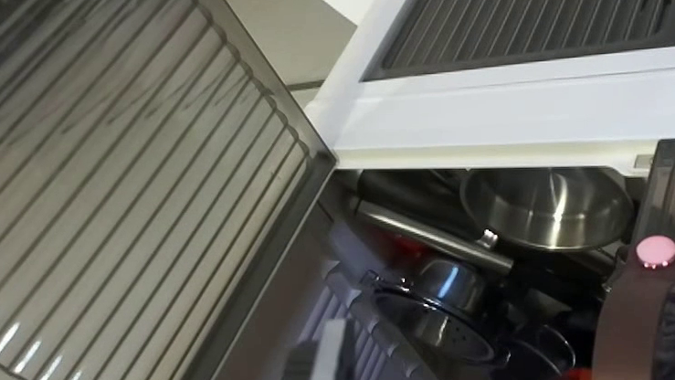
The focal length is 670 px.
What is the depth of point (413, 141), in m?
0.37
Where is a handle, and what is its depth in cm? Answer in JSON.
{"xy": [653, 270], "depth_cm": 25.8}
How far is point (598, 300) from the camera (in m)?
0.42
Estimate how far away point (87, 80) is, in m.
0.29
